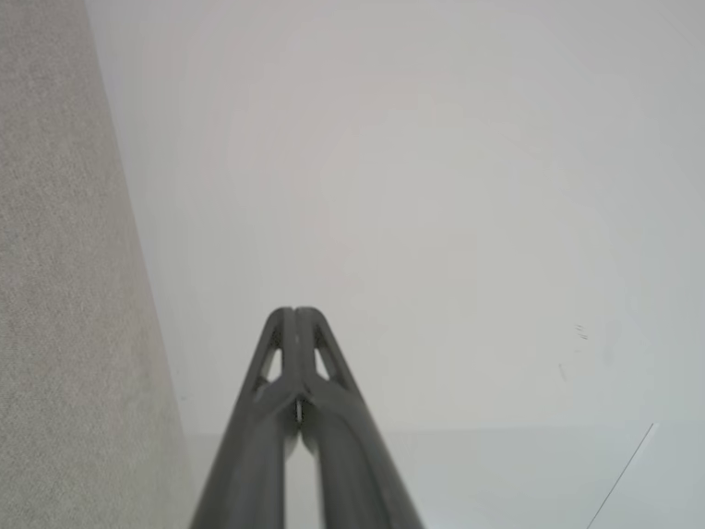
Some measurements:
* **farther item, the spot at pixel (130, 419) vs the spot at pixel (574, 25):** The spot at pixel (574, 25)
* **the spot at pixel (386, 183) distance from lens:** 578 millimeters
* **range the spot at pixel (472, 162) to the spot at pixel (372, 308):** 249 millimeters
* **closest between the spot at pixel (472, 162) and the spot at pixel (372, 308):** The spot at pixel (472, 162)
* **Euclidean the spot at pixel (386, 183)–the spot at pixel (574, 25):** 253 millimeters
* **measured depth of the spot at pixel (535, 152):** 559 millimeters
* **distance camera to the spot at pixel (352, 188):** 582 millimeters
